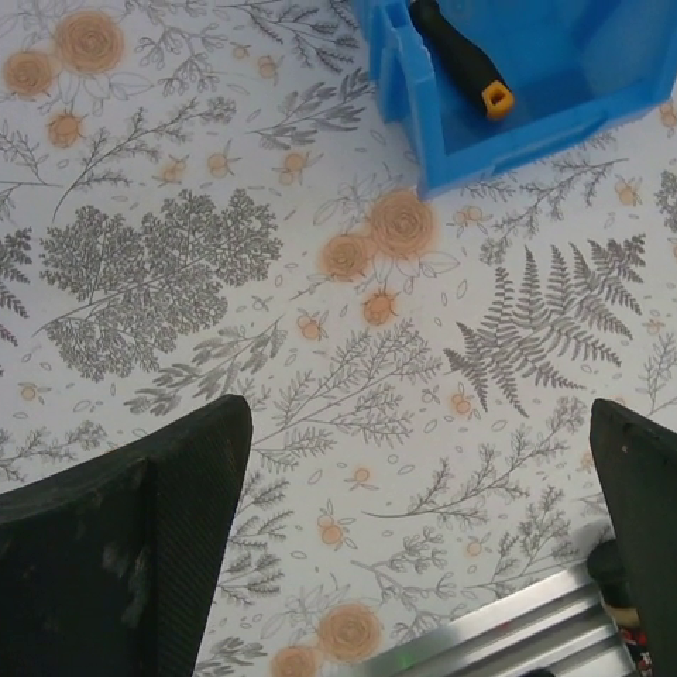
Prompt: Is the screwdriver at 470,69 leftward or rightward of the gripper?
Response: To line up with the screwdriver at 470,69, the gripper must shift right.

Prompt: How far am I from the blue bin at 586,66, measured at the fingertips in millimeters?
Response: Straight-line range from the fingertips to the blue bin at 586,66: 313 millimeters.

Prompt: How far in front of the tool tip does the screwdriver at 470,69 sit along the approach axis, ignoring sideways offset in millimeters?
Response: The axial distance from the jaws to the screwdriver at 470,69 is 261 millimeters.

